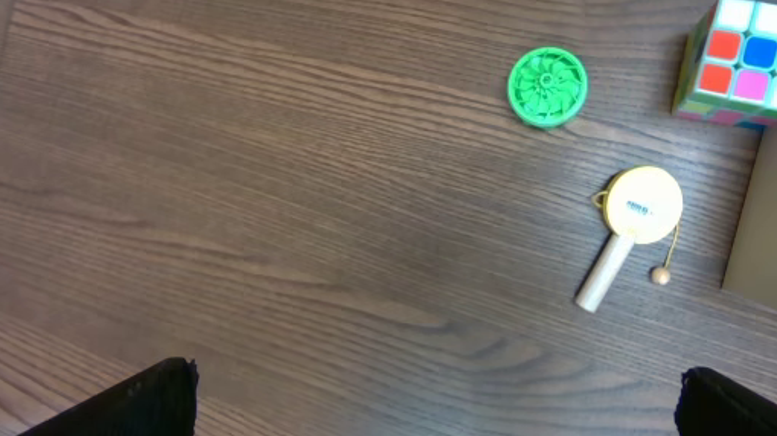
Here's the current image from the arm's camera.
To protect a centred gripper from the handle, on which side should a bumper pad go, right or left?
right
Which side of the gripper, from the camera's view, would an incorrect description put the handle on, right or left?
left
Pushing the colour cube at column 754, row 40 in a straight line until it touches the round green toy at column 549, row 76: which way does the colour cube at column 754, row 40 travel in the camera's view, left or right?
left
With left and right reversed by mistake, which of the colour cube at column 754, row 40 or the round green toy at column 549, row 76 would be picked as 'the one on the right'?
the round green toy
